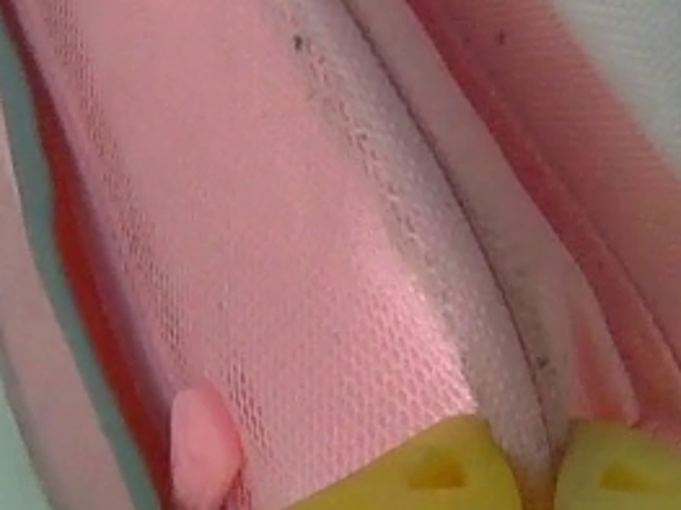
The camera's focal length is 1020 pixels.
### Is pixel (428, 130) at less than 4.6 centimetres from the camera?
no

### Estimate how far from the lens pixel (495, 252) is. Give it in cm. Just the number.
10.0

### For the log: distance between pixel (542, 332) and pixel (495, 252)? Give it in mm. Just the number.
9

